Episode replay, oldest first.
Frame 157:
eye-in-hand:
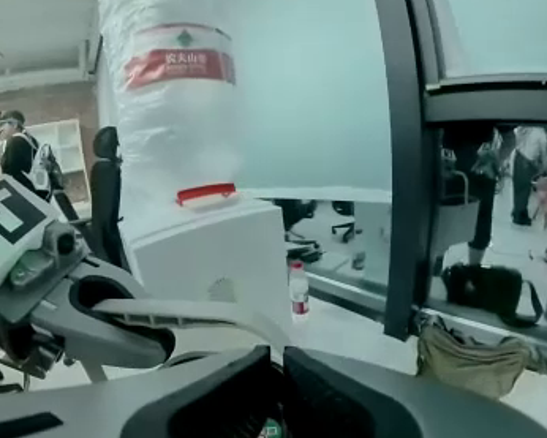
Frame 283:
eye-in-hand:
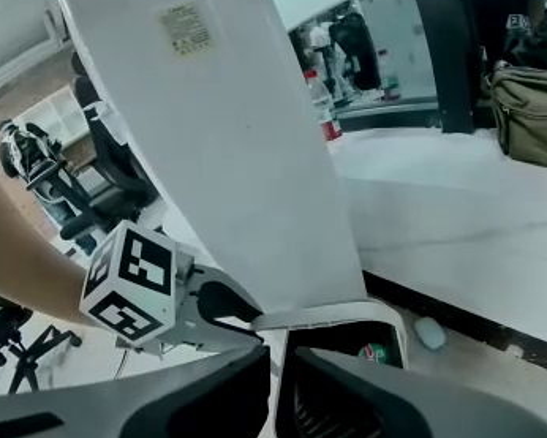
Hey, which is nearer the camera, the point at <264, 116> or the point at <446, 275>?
The point at <264, 116> is the nearer one.
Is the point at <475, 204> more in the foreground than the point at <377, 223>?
Yep
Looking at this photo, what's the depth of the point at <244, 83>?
Approximately 31.4cm.
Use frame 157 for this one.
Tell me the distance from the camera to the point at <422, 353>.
The point at <422, 353> sits about 45.5cm away.
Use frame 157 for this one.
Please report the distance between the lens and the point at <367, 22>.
About 56.8cm from the camera.
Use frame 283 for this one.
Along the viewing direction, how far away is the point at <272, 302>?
That's 45.3cm.
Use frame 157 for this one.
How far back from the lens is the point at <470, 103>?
Approximately 41.6cm.
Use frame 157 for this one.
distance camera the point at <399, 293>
61.2cm, roughly.
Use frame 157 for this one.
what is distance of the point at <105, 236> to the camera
I'd estimate 107.7cm.
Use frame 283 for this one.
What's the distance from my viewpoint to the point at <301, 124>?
Looks like 38.1cm.
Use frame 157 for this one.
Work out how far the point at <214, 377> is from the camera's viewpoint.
The point at <214, 377> sits about 7.6cm away.
